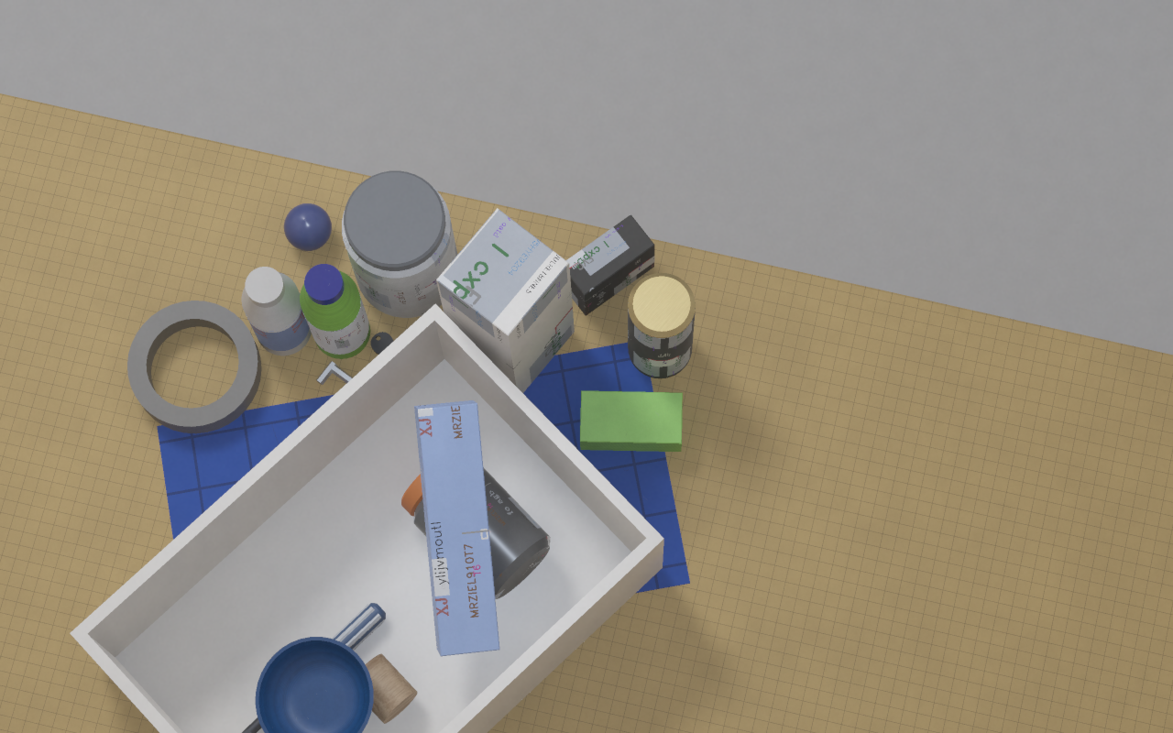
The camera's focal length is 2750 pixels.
Q: If I drew a straight line from the spot at pixel (476, 432) to the box near (610, 264), how long would it be?
a) 45 cm b) 9 cm c) 20 cm
A: c
Q: Camera-to-box near (610, 264) range?
a) 415 cm b) 223 cm c) 120 cm
A: b
Q: I'd like the distance from the camera to the spot at pixel (908, 676).
a) 220 cm b) 111 cm c) 79 cm d) 157 cm
A: a
Q: Estimate, in the real 3D scene, the distance from the spot at pixel (908, 676) to the block near (630, 421).
a) 58 cm b) 16 cm c) 30 cm
A: c
Q: Distance of the spot at pixel (1124, 513) relative to the spot at pixel (675, 650)?
a) 38 cm b) 26 cm
A: a
Q: Is the block near (630, 421) less than 500 cm out from the lens?
a) Yes b) No
A: a
Q: how far apart the spot at pixel (553, 475) and the spot at pixel (895, 564)
a) 51 cm b) 16 cm c) 9 cm d) 29 cm
A: d
